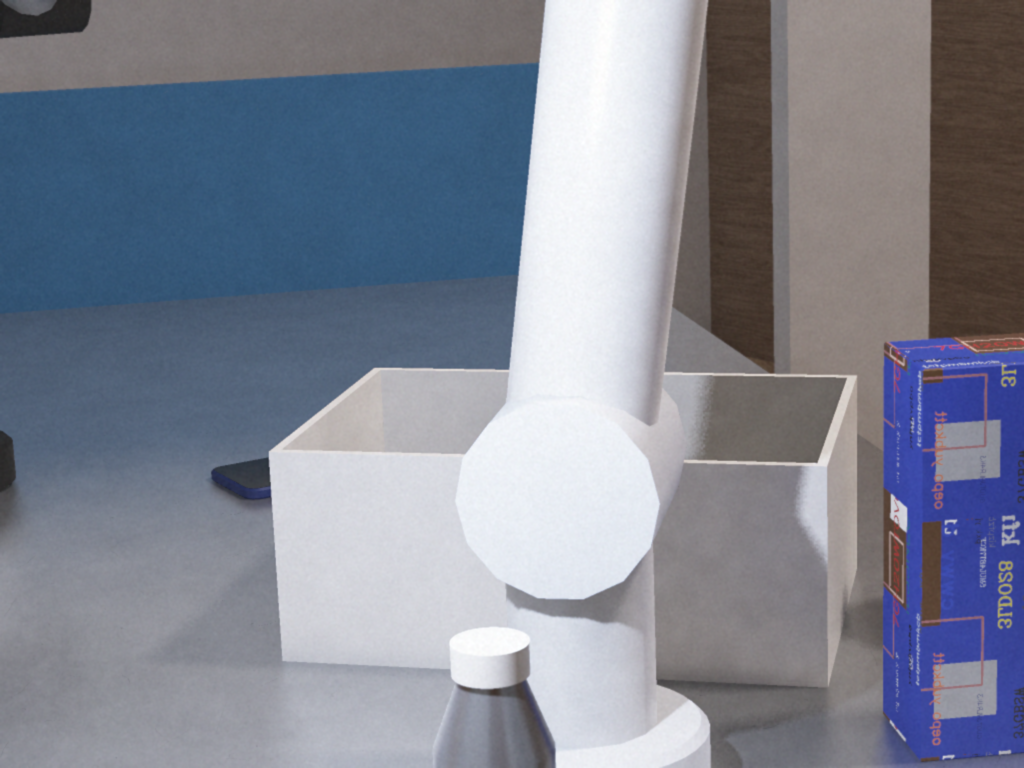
Input: How far does the camera sit from the surface at (279, 493) (meters)?
Output: 1.18
Input: I want to know how far the surface at (182, 36) is from the camera. Measure in meters.
Output: 4.58
Input: Could you figure out which of the surface at (719, 407) and the surface at (262, 98) is farther away?
Output: surface at (262, 98)
Input: Estimate depth: the surface at (528, 137). Measure in meters.
Output: 2.28
Input: Checking: how far is the surface at (836, 523) from the surface at (719, 407) (meters)?
Output: 0.16
